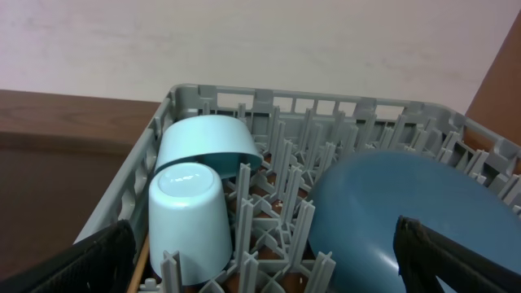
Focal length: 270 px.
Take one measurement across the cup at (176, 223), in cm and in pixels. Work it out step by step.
True size ≈ 6.3 cm
Edges: (149, 225), (227, 222)
Apparent size = √((227 − 149)² + (225 − 222)²) = 78 px
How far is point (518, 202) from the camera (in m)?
0.35
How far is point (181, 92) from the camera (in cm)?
42.4
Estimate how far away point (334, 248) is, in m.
0.22
